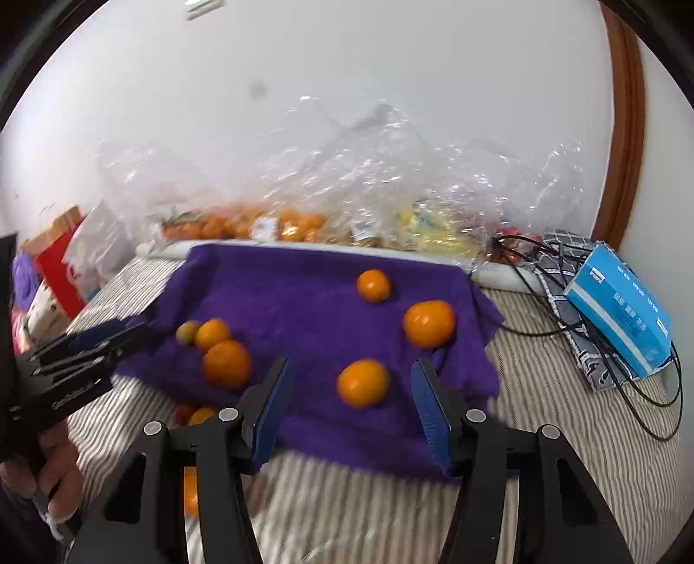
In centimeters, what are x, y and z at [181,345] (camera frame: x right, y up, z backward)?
(-17.9, -5.2, -23.4)

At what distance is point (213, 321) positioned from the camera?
0.734 feet

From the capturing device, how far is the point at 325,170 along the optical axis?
373 mm

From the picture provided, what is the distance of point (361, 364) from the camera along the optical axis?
187 millimetres

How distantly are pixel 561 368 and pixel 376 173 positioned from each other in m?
0.339

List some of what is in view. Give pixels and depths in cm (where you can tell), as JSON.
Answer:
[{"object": "purple towel", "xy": [304, 300], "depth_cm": 29.0}, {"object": "blue box", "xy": [620, 304]}, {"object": "orange", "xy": [363, 382], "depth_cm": 17.6}]

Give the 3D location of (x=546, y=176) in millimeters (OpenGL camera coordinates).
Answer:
(298, 182, -300)

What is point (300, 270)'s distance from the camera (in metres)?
0.315

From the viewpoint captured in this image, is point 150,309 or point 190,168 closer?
point 150,309

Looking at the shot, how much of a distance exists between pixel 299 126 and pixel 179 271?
0.266 m

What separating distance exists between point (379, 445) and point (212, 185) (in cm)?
47.6

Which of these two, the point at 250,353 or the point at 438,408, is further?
the point at 250,353

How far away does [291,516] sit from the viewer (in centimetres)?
12.4

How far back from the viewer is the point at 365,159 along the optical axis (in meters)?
0.357

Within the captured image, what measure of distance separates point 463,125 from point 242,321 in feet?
1.400

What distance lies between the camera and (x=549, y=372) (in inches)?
7.88

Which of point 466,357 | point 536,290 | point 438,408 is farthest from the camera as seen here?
point 536,290

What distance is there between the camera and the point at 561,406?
0.169 m
